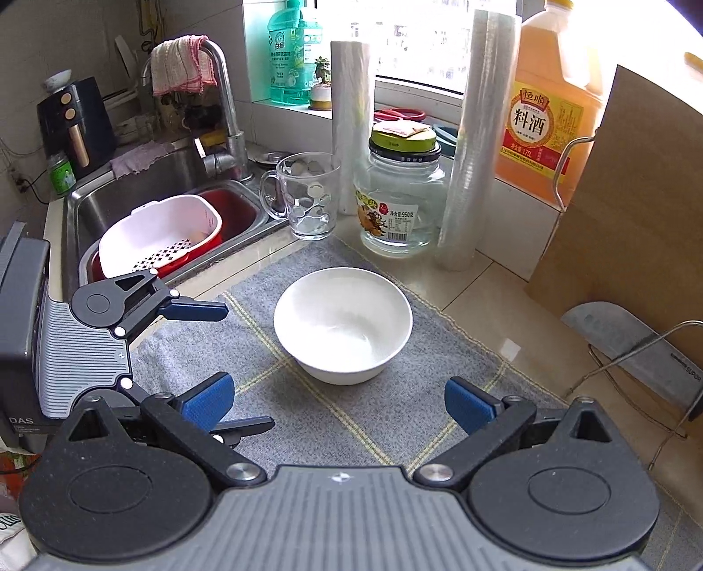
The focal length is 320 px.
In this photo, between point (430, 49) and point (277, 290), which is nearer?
point (277, 290)

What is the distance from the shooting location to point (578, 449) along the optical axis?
0.050m

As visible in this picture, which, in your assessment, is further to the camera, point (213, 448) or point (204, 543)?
point (213, 448)

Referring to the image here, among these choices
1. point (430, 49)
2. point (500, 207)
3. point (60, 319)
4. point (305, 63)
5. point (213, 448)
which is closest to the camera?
point (213, 448)

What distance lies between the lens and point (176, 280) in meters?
0.367

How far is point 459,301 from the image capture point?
346 millimetres

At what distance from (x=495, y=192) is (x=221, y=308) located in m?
0.323

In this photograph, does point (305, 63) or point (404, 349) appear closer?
point (404, 349)

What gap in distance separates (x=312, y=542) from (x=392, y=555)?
0.011m

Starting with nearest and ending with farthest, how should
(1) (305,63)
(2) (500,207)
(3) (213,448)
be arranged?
1. (3) (213,448)
2. (2) (500,207)
3. (1) (305,63)

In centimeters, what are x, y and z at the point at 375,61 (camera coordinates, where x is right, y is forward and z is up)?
(4.2, 31.6, 29.0)

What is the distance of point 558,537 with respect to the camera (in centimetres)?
3.1

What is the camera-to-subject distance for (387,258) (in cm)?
39.4

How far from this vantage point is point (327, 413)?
0.255 meters

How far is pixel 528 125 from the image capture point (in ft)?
0.884

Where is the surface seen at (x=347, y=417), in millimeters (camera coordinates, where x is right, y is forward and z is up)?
(6, 250, -93)

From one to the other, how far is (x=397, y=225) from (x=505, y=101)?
0.183 m

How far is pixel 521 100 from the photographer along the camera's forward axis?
25.9cm

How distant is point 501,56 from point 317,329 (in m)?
0.308

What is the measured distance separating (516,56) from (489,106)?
59mm

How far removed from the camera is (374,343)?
11.66 inches

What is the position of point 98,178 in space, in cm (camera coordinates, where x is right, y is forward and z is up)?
(-66.4, 66.9, 33.6)

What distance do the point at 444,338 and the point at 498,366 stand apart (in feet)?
0.199
